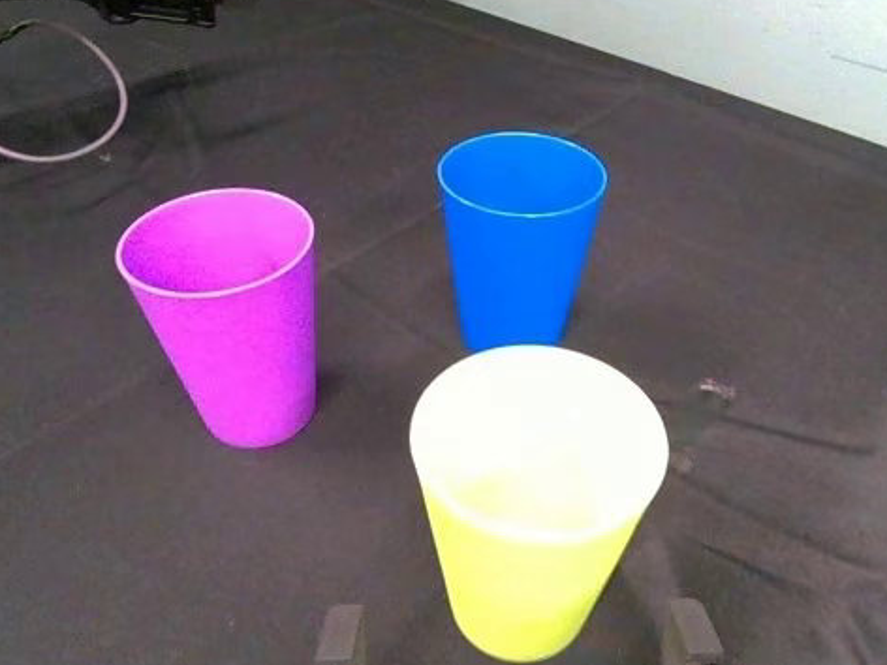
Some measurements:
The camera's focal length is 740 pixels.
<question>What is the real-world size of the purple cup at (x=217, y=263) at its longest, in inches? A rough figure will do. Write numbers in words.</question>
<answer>Four inches</answer>
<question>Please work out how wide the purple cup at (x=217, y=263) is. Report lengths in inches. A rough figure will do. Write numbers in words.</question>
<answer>Two inches</answer>
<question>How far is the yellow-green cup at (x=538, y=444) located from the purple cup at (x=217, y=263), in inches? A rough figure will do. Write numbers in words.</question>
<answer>Six inches</answer>
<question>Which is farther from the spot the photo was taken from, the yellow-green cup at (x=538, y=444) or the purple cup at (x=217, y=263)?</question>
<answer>The purple cup</answer>
